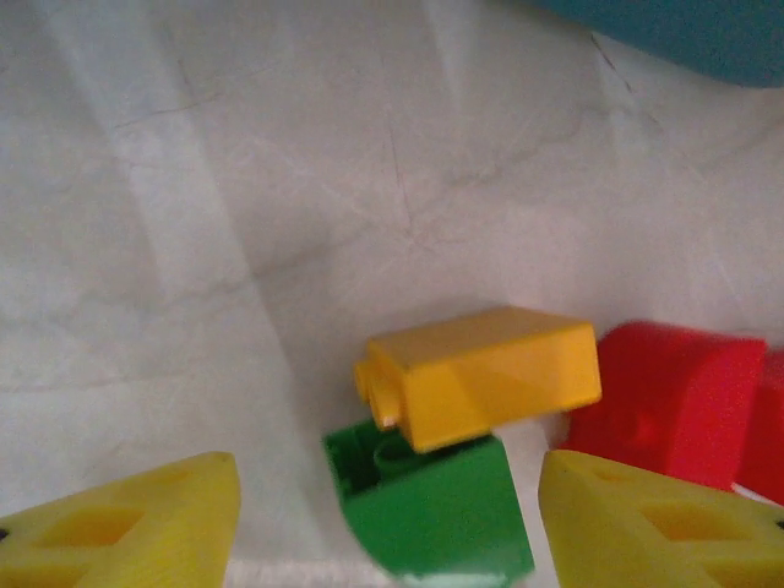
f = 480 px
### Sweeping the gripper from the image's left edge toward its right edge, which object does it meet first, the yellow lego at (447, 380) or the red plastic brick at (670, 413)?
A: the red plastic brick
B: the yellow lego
B

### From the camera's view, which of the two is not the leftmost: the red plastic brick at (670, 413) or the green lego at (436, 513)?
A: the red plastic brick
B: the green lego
A

